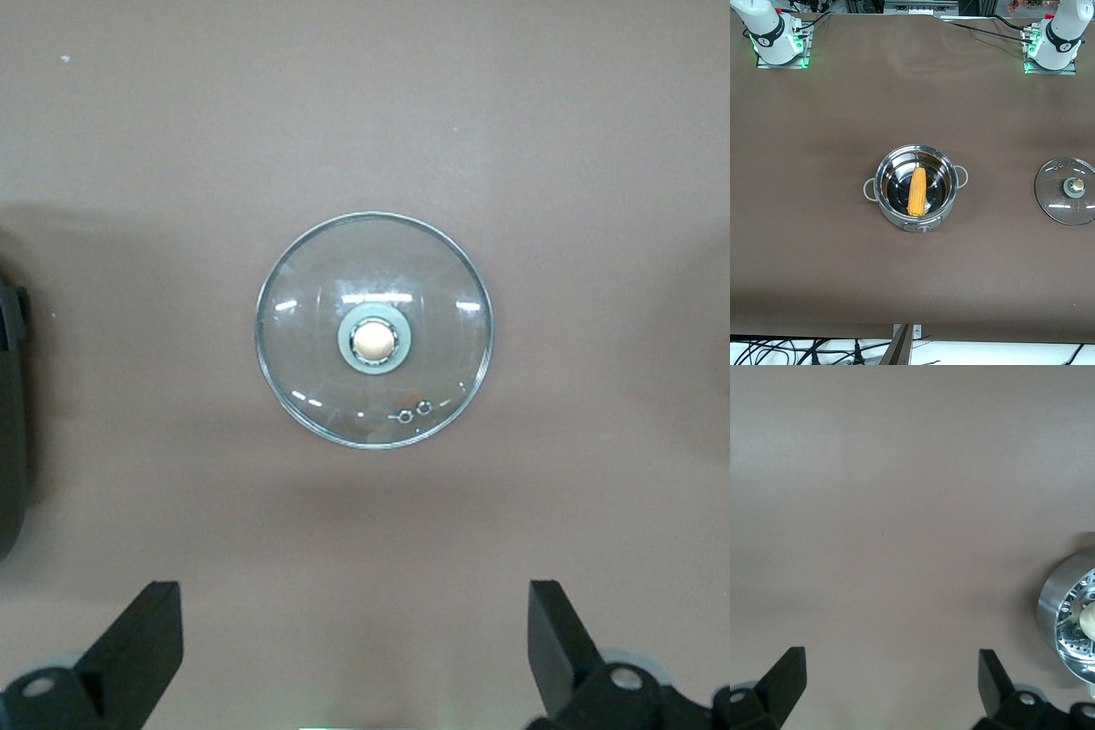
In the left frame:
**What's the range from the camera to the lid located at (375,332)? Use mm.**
579

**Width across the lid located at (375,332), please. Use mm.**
237

